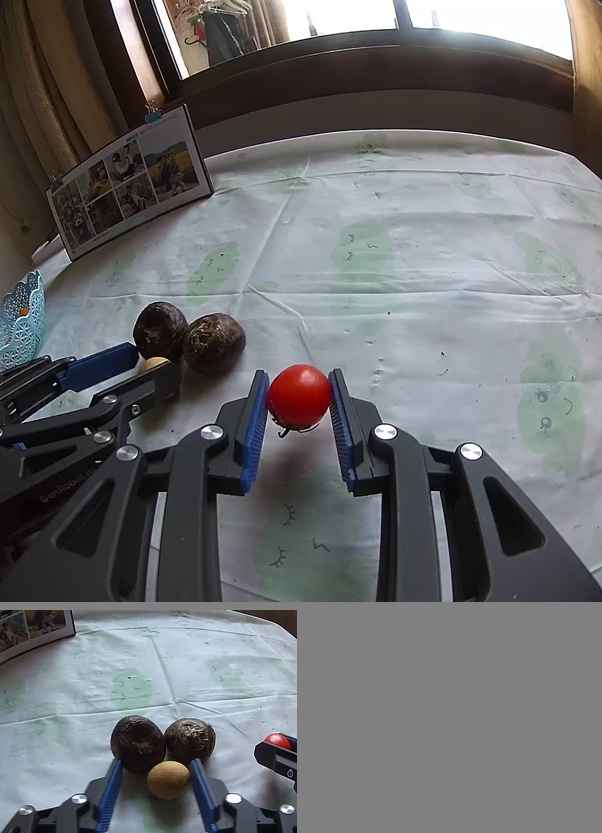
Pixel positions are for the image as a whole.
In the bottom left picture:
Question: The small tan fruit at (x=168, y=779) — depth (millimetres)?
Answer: about 114 millimetres

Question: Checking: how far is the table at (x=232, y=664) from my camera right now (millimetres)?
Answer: about 248 millimetres

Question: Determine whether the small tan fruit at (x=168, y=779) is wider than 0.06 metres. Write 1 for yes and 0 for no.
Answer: 0

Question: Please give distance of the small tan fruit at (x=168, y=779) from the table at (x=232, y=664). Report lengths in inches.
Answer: about 8.1 inches

